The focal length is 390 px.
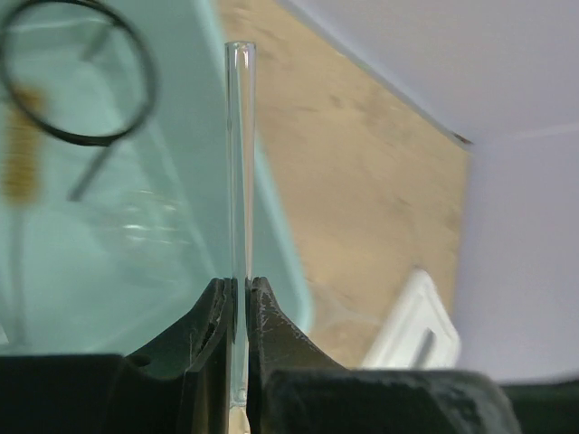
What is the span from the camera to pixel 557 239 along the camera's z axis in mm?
694

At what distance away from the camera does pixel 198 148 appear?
0.985 feet

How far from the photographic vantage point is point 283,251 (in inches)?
10.89

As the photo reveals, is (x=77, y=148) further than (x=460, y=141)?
No

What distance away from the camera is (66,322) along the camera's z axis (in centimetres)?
30.1

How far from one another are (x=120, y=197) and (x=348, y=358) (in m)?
0.373

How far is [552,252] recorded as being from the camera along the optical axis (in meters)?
0.693

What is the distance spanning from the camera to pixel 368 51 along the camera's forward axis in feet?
1.845

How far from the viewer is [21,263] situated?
0.916 feet

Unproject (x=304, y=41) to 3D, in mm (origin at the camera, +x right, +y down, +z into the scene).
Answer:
(17, -216, 481)

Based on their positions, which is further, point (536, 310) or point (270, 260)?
point (536, 310)

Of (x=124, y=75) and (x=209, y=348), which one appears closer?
(x=209, y=348)

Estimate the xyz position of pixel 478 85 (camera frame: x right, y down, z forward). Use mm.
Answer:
(286, -200, 610)

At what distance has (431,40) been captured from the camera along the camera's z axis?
528 mm

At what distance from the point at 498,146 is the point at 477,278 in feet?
0.881

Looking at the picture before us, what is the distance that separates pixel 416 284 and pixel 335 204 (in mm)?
232

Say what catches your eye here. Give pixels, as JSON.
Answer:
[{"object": "clear glass bulb tube", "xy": [240, 164]}]

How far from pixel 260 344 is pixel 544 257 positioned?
2.509 feet
